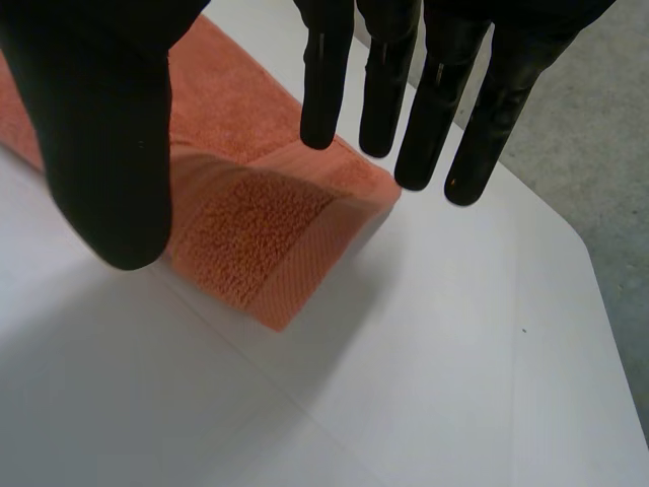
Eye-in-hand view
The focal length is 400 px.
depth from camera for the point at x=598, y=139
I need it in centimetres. Looks like 52.8 centimetres.
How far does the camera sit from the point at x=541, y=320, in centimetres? Roughly 31.4 centimetres from the viewpoint.
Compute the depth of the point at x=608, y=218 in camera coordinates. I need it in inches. Roughly 22.1 inches.
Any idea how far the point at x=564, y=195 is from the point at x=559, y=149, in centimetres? I get 6.8 centimetres.
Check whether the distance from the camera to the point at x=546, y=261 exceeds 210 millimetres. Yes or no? Yes.
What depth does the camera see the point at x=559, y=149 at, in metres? I'd say 0.552 metres.
